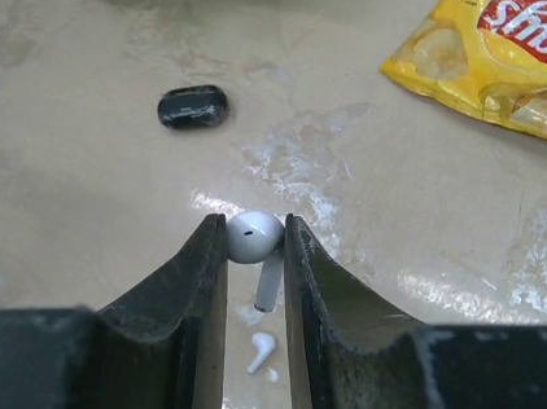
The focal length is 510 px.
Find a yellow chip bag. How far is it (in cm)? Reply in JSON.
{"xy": [543, 42], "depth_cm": 39.4}
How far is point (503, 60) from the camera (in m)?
0.398
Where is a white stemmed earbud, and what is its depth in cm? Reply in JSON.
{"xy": [265, 342], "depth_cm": 37.6}
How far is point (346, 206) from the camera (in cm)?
40.3
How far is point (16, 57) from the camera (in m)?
0.581
